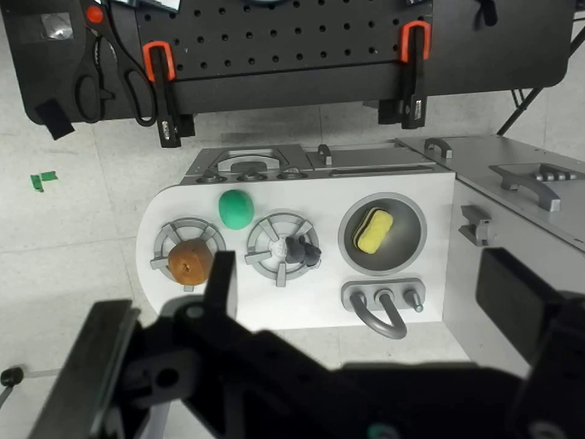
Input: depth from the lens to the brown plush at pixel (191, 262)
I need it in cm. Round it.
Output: 77 cm
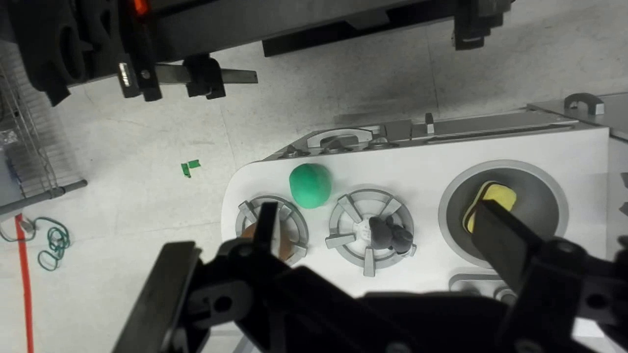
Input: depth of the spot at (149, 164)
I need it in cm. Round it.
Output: 124 cm
